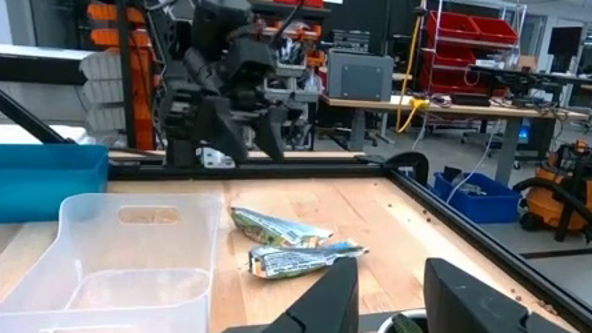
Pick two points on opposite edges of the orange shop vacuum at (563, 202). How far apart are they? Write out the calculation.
Actual size ≈ 53.1 cm
Edges: (558, 149), (567, 232)
Size in pixels = √((567 − 558)² + (232 − 149)²) = 83 px
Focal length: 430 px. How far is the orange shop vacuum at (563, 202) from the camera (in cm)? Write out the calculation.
Distance = focal length × actual size / size in pixels = 430 × 53.1 / 83 = 275.1 cm
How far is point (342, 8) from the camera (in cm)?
466.8
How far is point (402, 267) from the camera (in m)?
0.501
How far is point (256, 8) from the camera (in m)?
2.163
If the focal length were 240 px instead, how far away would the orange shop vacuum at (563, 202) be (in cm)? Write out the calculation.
Distance = focal length × actual size / size in pixels = 240 × 53.1 / 83 = 153.5 cm
